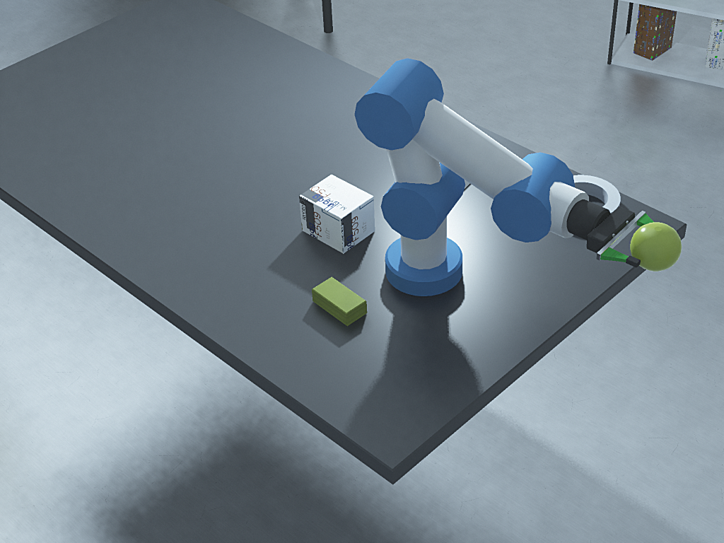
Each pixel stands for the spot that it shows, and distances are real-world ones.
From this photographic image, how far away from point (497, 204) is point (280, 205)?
43.3 cm

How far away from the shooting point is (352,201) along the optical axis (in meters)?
1.814

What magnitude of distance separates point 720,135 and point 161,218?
174.1 cm

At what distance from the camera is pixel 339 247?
1825 mm

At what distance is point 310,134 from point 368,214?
30.9cm

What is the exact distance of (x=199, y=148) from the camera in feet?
6.767

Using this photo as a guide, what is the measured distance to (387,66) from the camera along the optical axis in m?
3.418

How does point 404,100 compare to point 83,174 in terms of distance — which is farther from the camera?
point 83,174

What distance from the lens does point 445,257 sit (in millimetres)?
1757

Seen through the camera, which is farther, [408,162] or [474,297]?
[474,297]

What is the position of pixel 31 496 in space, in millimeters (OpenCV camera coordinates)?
(-631, 430, 2264)

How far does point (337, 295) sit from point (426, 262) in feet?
0.455

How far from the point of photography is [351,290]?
172.3 cm

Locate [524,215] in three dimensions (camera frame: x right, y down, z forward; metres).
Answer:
(0.223, -0.077, 1.624)

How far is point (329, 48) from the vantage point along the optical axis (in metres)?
3.507

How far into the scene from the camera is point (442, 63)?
3415 mm

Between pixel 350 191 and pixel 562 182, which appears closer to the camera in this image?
pixel 562 182
